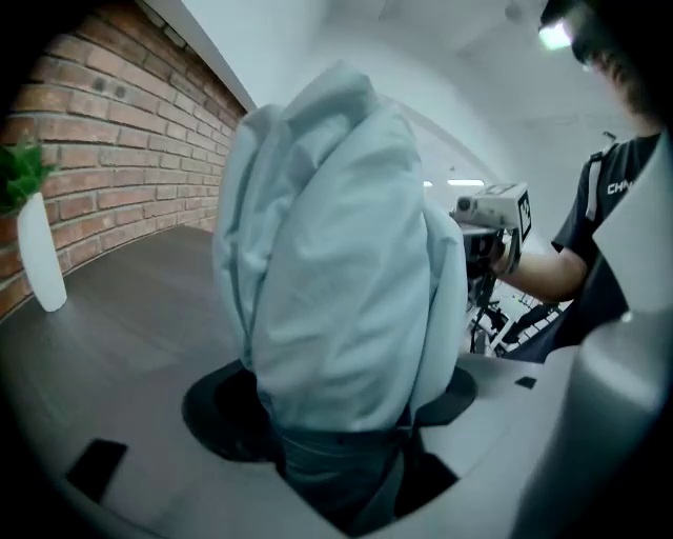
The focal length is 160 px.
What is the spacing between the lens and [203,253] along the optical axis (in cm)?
42.3

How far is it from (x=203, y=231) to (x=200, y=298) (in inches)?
18.84

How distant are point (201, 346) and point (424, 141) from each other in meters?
3.920

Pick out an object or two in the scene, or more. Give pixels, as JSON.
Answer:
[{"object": "umbrella", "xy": [337, 254]}]

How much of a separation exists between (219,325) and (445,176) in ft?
16.379

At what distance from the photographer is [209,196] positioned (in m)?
0.712

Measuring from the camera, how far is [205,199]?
68.7 cm

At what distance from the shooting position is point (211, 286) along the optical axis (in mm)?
315

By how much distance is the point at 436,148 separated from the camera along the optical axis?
2.475 metres

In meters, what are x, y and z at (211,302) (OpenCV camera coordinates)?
(-0.254, 0.076, 0.276)

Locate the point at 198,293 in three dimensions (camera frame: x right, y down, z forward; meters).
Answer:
(-0.297, 0.059, 0.280)

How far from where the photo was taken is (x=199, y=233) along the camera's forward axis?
0.541m

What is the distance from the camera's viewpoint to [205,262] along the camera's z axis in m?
0.387

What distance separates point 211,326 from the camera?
0.750ft
